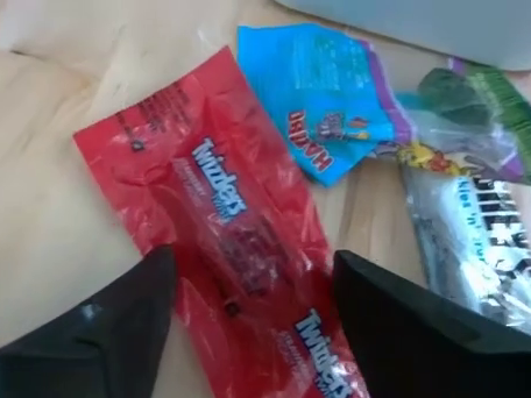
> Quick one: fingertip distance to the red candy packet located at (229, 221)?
It's 21 mm.
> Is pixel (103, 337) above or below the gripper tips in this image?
Pixel (103, 337) appears below the gripper tips in the image.
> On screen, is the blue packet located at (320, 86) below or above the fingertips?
In the picture, the blue packet located at (320, 86) is above the fingertips.
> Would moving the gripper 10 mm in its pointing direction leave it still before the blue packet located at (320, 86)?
yep
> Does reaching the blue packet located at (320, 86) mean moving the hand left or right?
The answer is right.
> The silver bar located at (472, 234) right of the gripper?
yep
